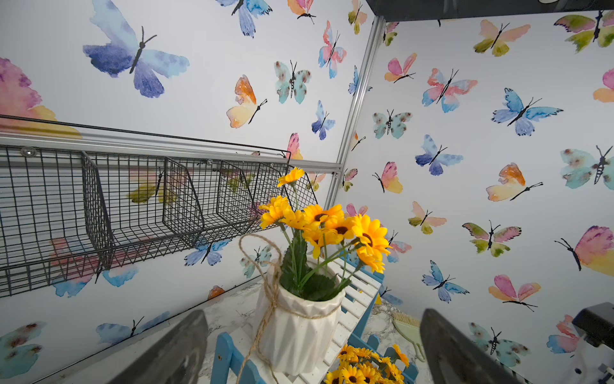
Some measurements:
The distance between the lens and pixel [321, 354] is 22.4 centimeters.
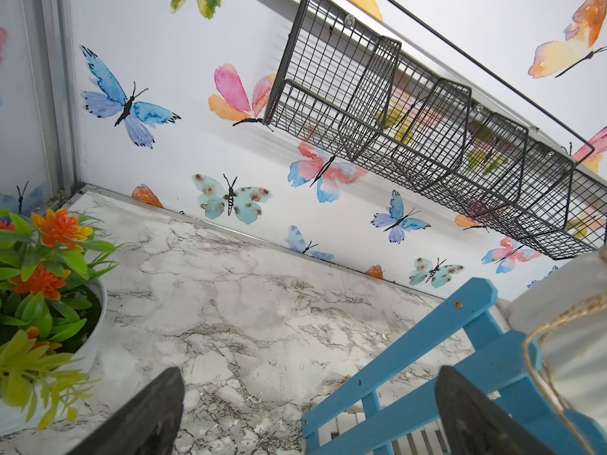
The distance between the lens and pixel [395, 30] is 36.2 centimeters.
